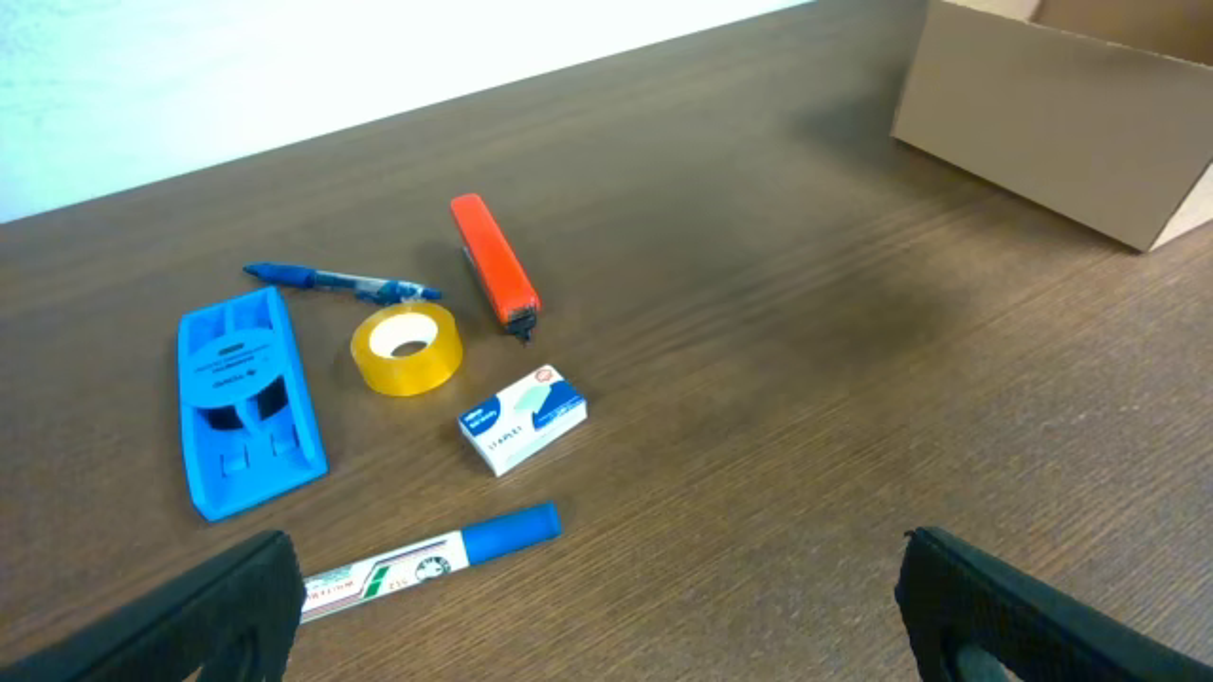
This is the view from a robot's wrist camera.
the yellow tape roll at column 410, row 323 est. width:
5 cm
